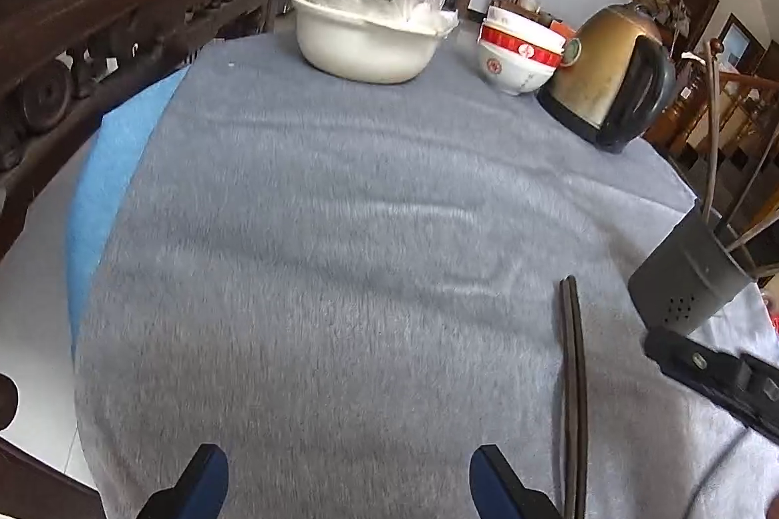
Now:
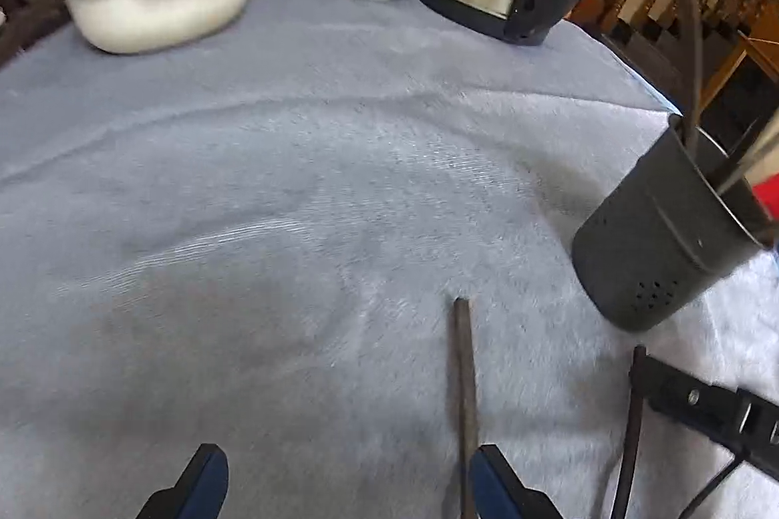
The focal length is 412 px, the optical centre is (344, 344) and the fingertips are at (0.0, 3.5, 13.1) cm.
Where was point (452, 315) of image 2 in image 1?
[560, 289]
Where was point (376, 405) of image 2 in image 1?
[520, 323]
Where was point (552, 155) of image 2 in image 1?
[620, 229]
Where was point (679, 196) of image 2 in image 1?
[697, 244]
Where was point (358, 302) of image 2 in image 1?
[510, 269]
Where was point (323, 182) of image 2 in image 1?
[486, 201]
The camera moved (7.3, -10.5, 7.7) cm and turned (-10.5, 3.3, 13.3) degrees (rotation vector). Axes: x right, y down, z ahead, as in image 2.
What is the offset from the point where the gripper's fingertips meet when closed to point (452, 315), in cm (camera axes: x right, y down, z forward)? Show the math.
Match in image 1: (560, 289)
Lens distortion: too large to triangulate
Estimated depth ~ 18.2 cm
Right of the camera = (x - centre x) * depth / focal length = (452 - 344) * 18.2 / 412 = 4.8 cm
Down from the camera = (y - centre y) * depth / focal length = (315 - 344) * 18.2 / 412 = -1.3 cm
From the fingertips = (right, down, depth) - fingertips = (4.8, -1.3, 18.2) - (0.0, 3.5, 13.1) = (4.8, -4.8, 5.1) cm
Between the fingers? no
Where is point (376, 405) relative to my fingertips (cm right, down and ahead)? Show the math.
Match in image 1: (520, 323)
Lens distortion: small
Without the rotation = (520, 323) rotated by (10.5, -3.3, -13.3) degrees = (480, 209)
Parallax in y = 209 - 405 = -196 px
Pixels from centre = 209 - 344 = -135 px
Depth = (focal length * move down - pixels from centre * move ahead) / parallax = (412 * (-10.5) - (-135) * 7.7) / (-196) = (-4326 - (-1039.5)) / (-196) = -3286.5 / (-196) = 16.8 cm
Right of the camera = (x - centre x) * depth / focal length = (376 - 344) * 16.8 / 412 = 1.3 cm
Down from the camera = (y - centre y) * depth / focal length = (405 - 344) * 16.8 / 412 = 2.5 cm
From the fingertips = (right, down, depth) - fingertips = (1.3, 2.5, 16.8) - (0.0, 3.5, 13.1) = (1.3, -1.0, 3.7) cm
Between the fingers? no
